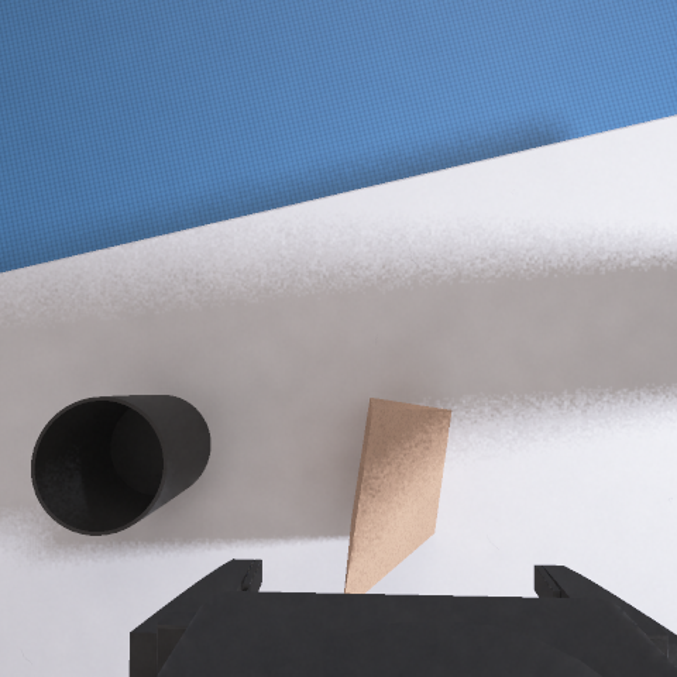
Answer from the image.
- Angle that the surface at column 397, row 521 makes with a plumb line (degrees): 23 degrees
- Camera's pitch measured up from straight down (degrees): 5 degrees
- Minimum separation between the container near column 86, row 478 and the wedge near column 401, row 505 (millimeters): 95 millimeters
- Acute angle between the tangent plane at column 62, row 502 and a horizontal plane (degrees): 90 degrees
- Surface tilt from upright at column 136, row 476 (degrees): 90 degrees
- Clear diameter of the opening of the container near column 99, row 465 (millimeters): 64 millimeters
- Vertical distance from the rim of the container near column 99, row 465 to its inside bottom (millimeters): 73 millimeters
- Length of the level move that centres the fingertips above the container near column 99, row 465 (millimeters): 143 millimeters
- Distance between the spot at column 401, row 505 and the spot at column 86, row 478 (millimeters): 183 millimeters
